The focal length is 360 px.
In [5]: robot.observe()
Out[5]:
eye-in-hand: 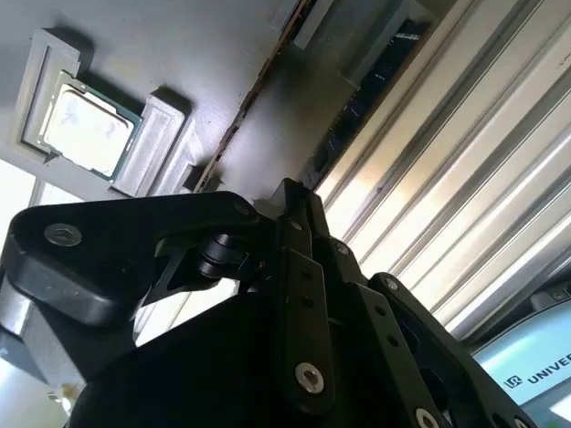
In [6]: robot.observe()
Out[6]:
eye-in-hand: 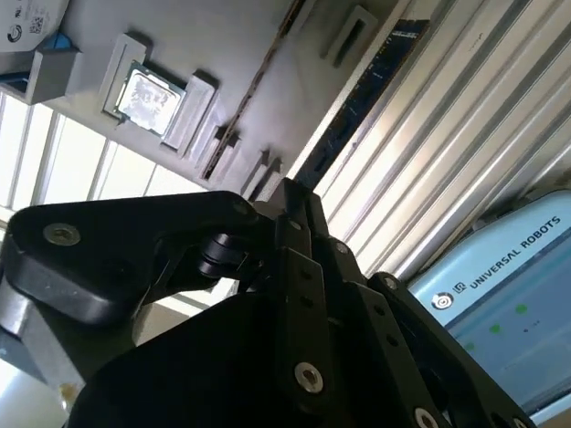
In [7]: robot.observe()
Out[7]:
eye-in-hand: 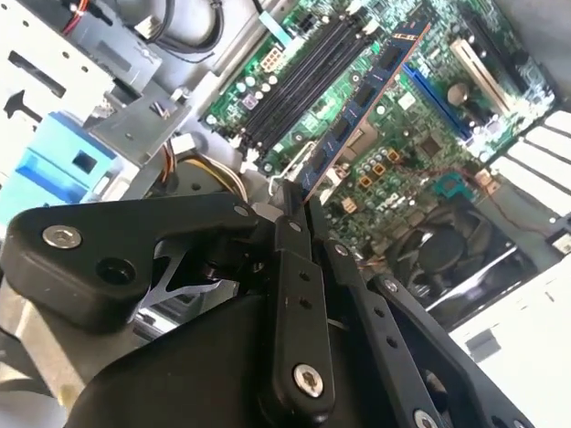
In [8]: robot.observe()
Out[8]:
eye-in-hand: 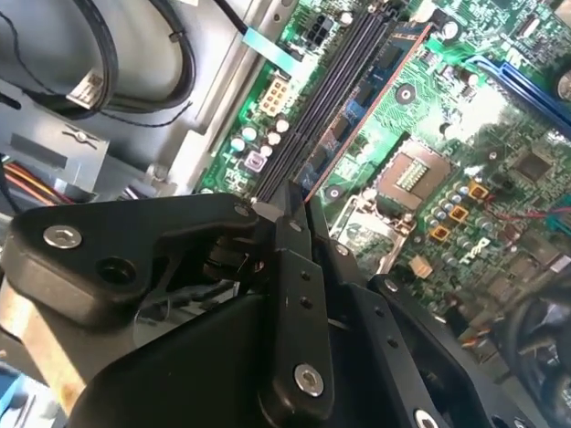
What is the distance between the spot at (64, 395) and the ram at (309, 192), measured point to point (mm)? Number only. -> 110
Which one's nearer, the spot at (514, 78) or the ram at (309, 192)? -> ram at (309, 192)
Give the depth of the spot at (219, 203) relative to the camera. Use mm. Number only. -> 110
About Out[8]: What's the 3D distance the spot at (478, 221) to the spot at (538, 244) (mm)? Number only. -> 52
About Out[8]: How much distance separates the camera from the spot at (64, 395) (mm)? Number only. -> 60
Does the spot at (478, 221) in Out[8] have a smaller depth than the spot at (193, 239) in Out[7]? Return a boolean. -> false
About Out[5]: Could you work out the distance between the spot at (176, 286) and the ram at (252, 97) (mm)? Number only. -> 94
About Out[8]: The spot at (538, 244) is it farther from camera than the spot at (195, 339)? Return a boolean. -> true
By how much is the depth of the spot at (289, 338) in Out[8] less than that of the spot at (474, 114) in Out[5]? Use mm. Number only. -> 105
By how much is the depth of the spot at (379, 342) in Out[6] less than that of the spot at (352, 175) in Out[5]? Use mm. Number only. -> 112
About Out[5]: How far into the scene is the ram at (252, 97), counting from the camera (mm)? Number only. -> 161
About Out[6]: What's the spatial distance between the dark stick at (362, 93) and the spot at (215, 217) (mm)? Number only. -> 85
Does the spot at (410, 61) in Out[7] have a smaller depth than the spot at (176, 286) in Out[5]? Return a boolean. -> false
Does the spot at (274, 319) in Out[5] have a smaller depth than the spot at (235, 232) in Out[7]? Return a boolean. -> true
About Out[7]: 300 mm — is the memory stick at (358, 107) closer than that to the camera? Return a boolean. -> true
